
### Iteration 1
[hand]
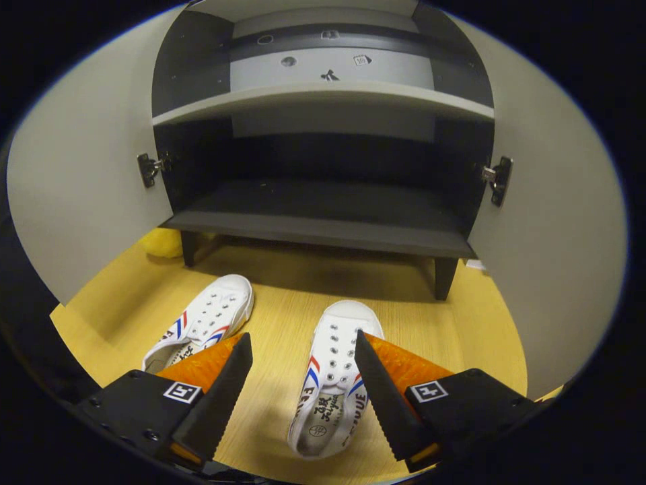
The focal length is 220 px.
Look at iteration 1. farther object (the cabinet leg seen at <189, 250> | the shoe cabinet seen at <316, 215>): the cabinet leg

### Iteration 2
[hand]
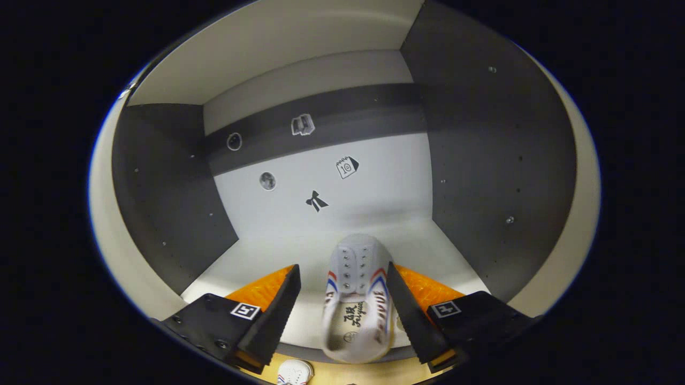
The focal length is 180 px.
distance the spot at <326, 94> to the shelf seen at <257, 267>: 15 in
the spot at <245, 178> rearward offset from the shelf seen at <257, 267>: 2 in
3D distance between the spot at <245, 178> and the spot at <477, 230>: 17 in
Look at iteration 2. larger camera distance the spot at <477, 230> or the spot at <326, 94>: the spot at <326, 94>
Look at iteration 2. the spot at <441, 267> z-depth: 8 in
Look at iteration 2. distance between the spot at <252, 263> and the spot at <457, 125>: 17 in
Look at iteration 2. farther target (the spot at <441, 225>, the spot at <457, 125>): the spot at <441, 225>
